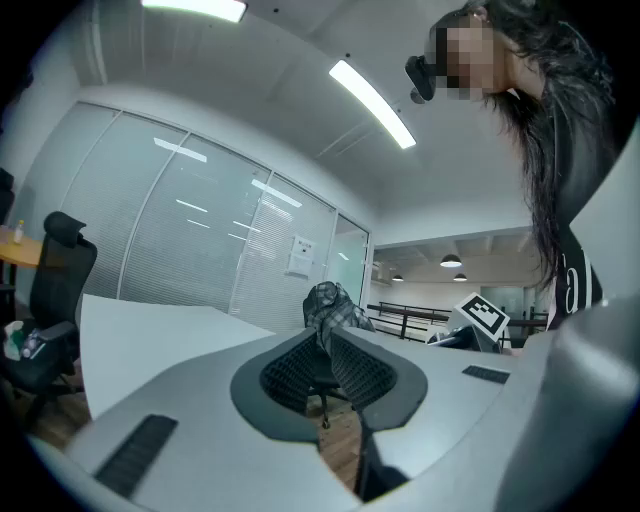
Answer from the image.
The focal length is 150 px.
In camera coordinates, the spot at pixel (x=391, y=195) has a depth of 285 cm.
The spot at pixel (x=289, y=117) is at a depth of 181 cm.
The camera's distance to the spot at pixel (x=246, y=250) comes out to 145 cm.
distance from the spot at pixel (x=246, y=250) to the spot at pixel (x=424, y=171) is roughly 326 cm
The spot at pixel (x=388, y=152) is at a depth of 230 cm.
The depth at the spot at pixel (x=389, y=271) is 443 cm.
